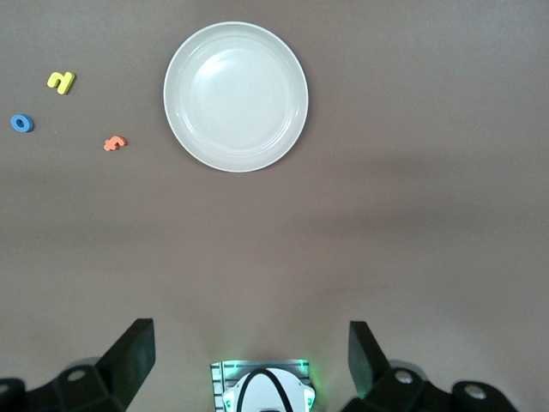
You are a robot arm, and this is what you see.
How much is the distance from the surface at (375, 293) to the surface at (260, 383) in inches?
10.8 in.

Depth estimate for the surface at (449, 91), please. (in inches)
19.0 in.

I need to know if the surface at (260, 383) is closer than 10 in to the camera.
Nope.

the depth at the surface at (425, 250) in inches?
22.7 in.

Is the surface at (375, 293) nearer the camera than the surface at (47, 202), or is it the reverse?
The surface at (47, 202).

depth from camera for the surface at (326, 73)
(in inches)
18.5 in.

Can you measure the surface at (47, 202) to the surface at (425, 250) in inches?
24.9 in.

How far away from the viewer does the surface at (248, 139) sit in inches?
19.4 in.

